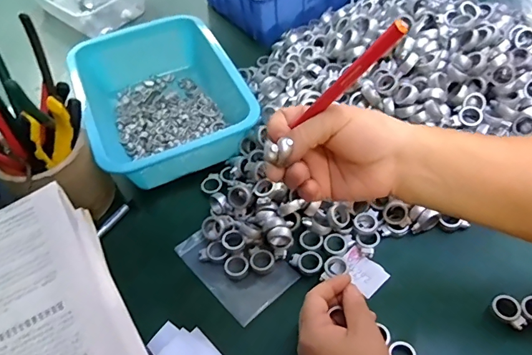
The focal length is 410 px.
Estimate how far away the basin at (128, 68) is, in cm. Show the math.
Edge pixels: (84, 127), (241, 75)
Actual span ~ 22.3 cm
Span in the image = sqrt((241 - 84)**2 + (127 - 75)**2) = 165 px
Depth = focal length * actual span / span in the image = 410 * 22.3 / 165 = 55.4 cm
